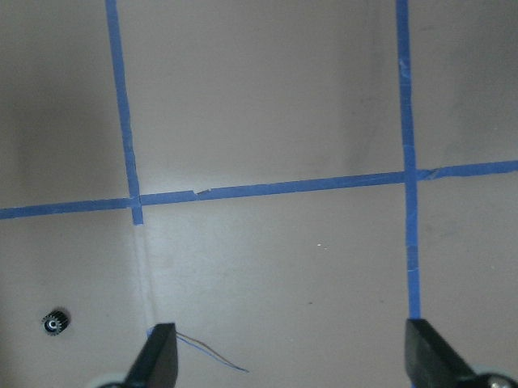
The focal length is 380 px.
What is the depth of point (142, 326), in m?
0.363
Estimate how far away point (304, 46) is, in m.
0.317
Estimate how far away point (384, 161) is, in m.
0.326
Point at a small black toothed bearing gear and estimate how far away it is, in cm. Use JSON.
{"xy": [54, 322], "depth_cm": 36.5}
